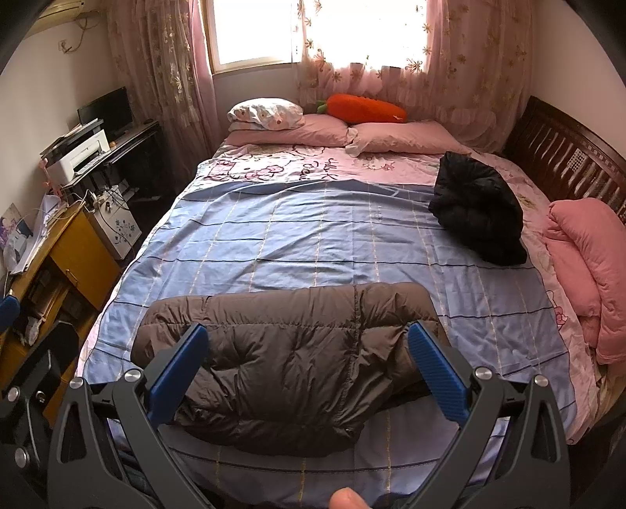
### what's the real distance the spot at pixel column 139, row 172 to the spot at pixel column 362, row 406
I'd say 6.9 feet.

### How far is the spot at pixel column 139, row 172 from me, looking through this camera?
4.9 feet from the camera.

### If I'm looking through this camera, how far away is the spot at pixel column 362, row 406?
It's 1.0 feet away.

